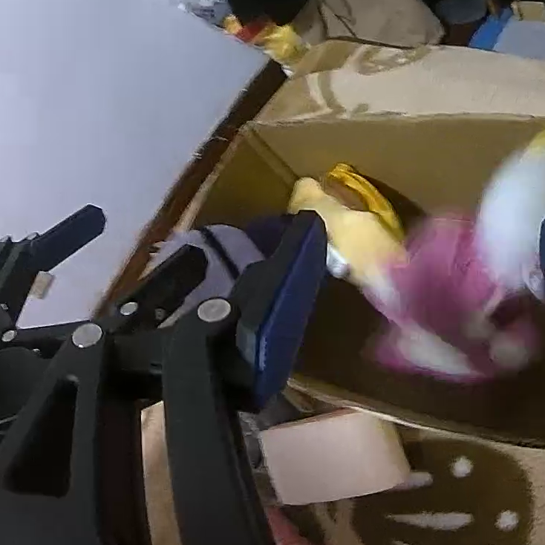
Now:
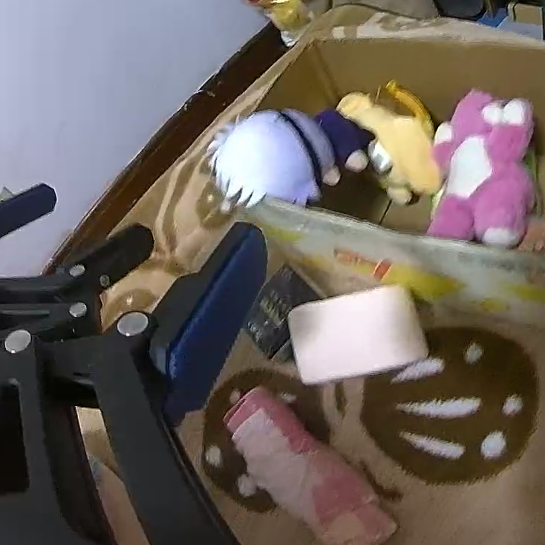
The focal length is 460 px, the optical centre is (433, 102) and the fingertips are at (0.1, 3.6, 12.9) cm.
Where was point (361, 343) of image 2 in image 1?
[338, 464]
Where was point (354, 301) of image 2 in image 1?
[327, 424]
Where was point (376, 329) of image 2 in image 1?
[353, 451]
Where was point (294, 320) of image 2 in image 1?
[266, 443]
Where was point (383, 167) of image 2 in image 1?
[339, 272]
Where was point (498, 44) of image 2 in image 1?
[449, 116]
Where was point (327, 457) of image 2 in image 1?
out of view
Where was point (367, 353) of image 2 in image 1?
[345, 474]
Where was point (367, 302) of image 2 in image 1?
[341, 425]
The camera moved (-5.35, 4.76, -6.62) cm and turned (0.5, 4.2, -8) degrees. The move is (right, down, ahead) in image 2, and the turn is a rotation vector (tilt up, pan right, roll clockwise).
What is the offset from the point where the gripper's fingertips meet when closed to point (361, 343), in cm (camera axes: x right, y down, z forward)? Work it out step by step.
Match in image 1: (338, 464)
Lens distortion: too large to triangulate
Depth by eye ≈ 24.3 cm
Right of the camera ≈ -4.3 cm
Down from the camera ≈ 14.3 cm
From the fingertips = (right, down, depth) - fingertips = (-4.3, 14.3, 24.3) - (0.1, 3.6, 12.9) = (-4.4, 10.7, 11.4) cm
If I closed now, would that point be between the fingertips? no
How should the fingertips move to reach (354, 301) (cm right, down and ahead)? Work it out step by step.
Match in image 1: (327, 424)
Lens distortion: too large to triangulate
Depth by eye ≈ 25.7 cm
Right of the camera ≈ -4.8 cm
Down from the camera ≈ 12.1 cm
From the fingertips = (right, down, depth) - fingertips = (-4.8, 12.1, 25.7) - (0.1, 3.6, 12.9) = (-4.9, 8.5, 12.8) cm
If I closed now, would that point be between the fingertips? no
